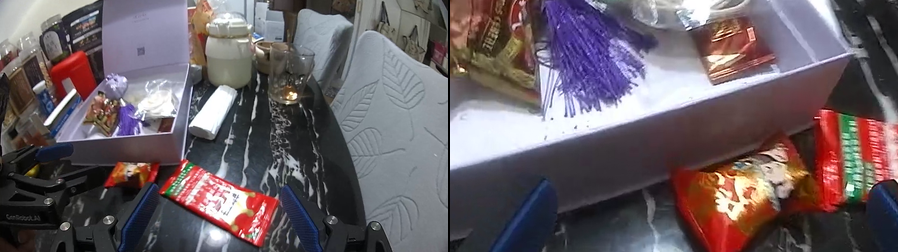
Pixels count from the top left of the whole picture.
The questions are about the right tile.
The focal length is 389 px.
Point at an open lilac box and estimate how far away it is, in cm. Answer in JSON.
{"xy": [609, 167], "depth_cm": 15.3}
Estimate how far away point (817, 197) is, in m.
0.16
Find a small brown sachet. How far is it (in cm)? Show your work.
Position in the image: (733, 49)
Edge pixels: (701, 60), (760, 36)
Apparent size = √((760 − 701)² + (60 − 36)²) = 64 px
Actual size ≈ 4.0 cm
Depth = focal length × actual size ÷ apparent size = 389 × 4.0 ÷ 64 = 24.3 cm
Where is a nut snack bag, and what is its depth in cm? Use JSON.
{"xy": [480, 33], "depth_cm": 17.8}
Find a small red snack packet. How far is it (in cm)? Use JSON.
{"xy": [745, 205], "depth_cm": 14.9}
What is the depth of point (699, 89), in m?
0.22
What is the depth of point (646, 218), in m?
0.17
